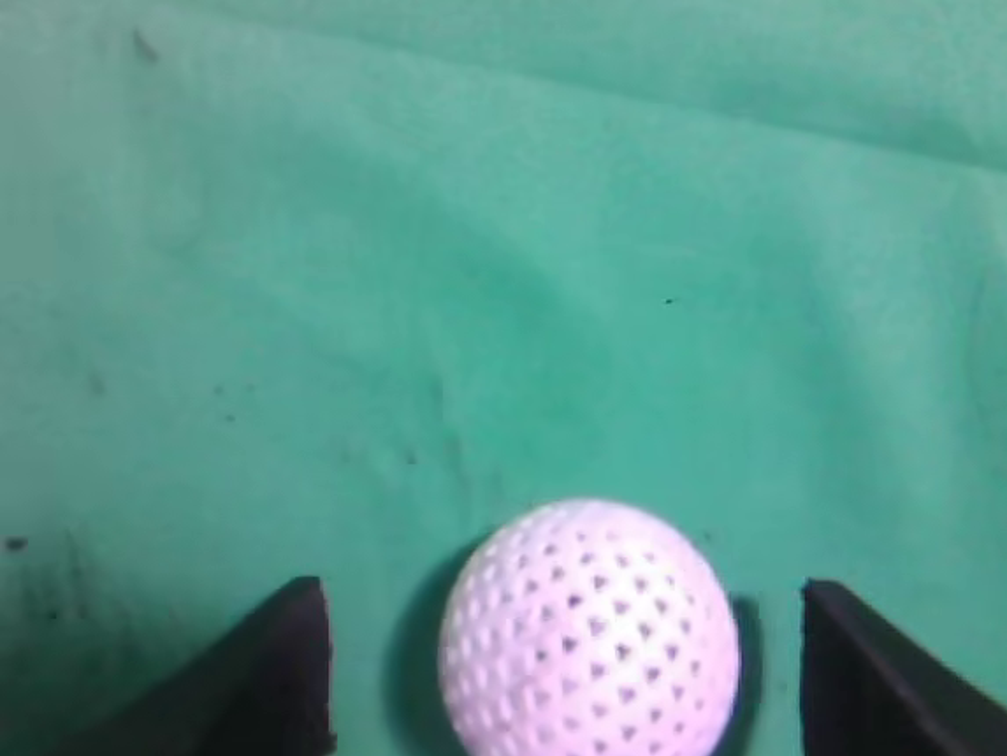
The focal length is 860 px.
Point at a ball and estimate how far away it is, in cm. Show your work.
Pixel: (591, 656)
Endpoints: (439, 633), (736, 683)
Size in the image = √((736 − 439)² + (683 − 633)²) = 301 px
True size ≈ 4.0 cm
Depth = focal length × true size ÷ size in the image = 860 × 4.0 ÷ 301 = 11.4 cm
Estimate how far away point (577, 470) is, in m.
0.140
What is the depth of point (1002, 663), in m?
0.148
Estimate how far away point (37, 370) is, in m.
0.134
